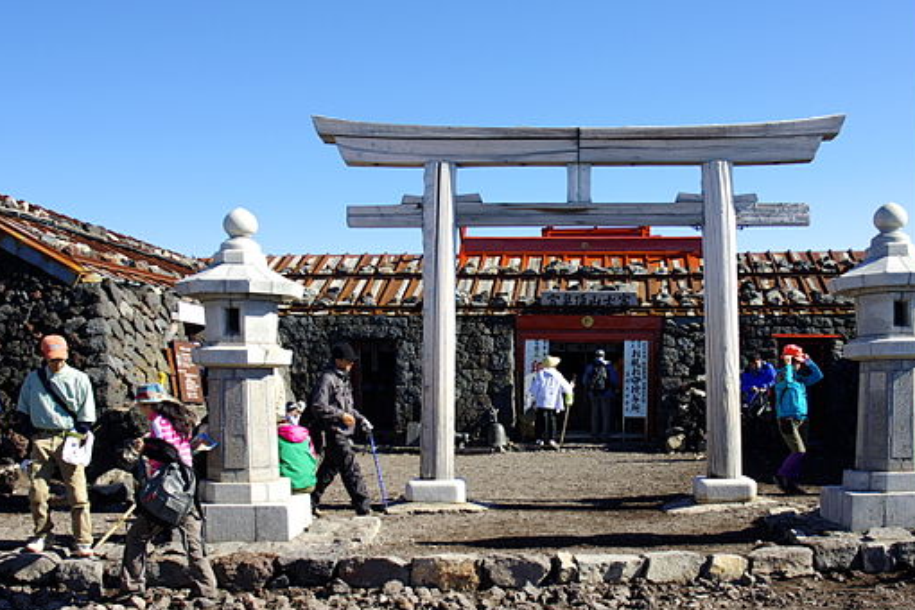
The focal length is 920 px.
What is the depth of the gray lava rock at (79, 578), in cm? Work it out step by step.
Edge pixels: (54, 575), (103, 575)
True span ≈ 33.3 cm
Apparent span = 103 - 54 = 49 px
Depth = focal length · true span / apparent span = 920 · 33.3 / 49 = 625.2 cm
